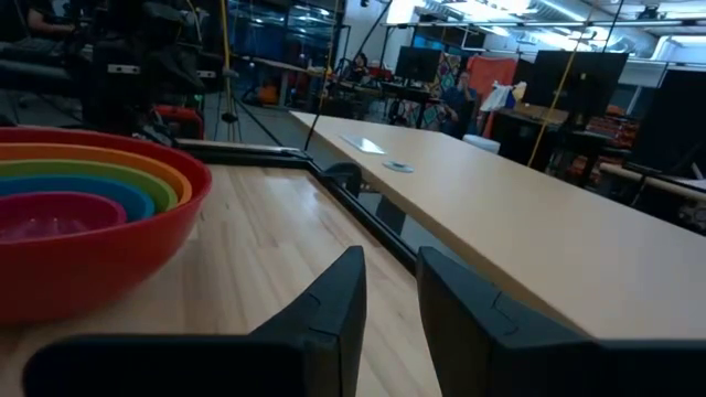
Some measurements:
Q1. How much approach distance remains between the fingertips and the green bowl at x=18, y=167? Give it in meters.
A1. Around 0.236 meters to go.

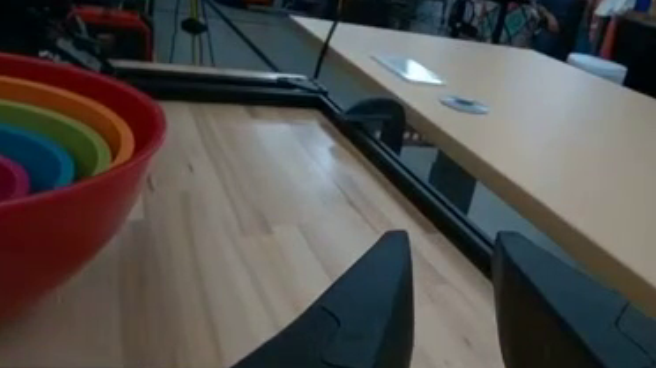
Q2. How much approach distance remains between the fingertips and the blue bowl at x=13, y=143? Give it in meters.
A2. Around 0.256 meters to go.

